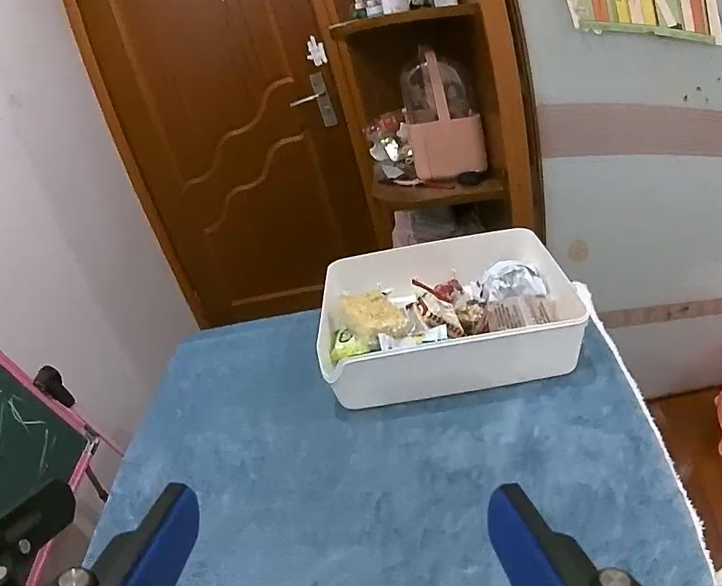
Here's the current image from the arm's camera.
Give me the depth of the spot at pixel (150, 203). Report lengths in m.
1.581 m.
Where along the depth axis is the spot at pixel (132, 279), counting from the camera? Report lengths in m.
1.464 m.
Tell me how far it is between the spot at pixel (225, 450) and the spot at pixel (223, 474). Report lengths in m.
0.038 m.
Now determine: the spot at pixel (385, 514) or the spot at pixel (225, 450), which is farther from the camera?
The spot at pixel (225, 450).
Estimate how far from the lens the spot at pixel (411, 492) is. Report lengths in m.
0.400 m.
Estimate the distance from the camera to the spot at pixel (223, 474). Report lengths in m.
0.469 m.
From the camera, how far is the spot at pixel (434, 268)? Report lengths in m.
0.673 m.
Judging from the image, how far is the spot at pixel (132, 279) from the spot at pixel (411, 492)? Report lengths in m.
1.402 m.
